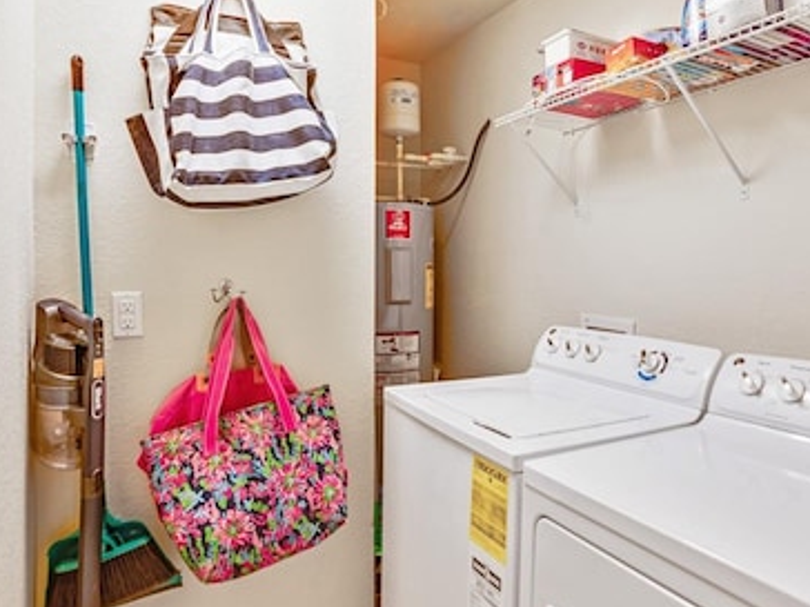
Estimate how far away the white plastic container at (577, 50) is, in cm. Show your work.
Opposite edges: (540, 46), (615, 43)
Real size ≈ 23.7 cm
Size in pixels = √((615 - 540)² + (46 - 43)²) = 75 px
Focal length ≈ 590 px
Depth = focal length · real size / size in pixels = 590 · 23.7 / 75 = 186.4 cm
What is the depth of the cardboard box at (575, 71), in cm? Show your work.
Opposite edges: (546, 84), (603, 63)
Real size ≈ 18.9 cm
Size in pixels = √((603 - 546)² + (84 - 63)²) = 61 px
Depth = focal length · real size / size in pixels = 590 · 18.9 / 61 = 182.8 cm
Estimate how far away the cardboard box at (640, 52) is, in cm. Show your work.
Opposite edges: (605, 66), (668, 46)
Real size ≈ 18.3 cm
Size in pixels = √((668 - 605)² + (66 - 46)²) = 66 px
Depth = focal length · real size / size in pixels = 590 · 18.3 / 66 = 163.6 cm
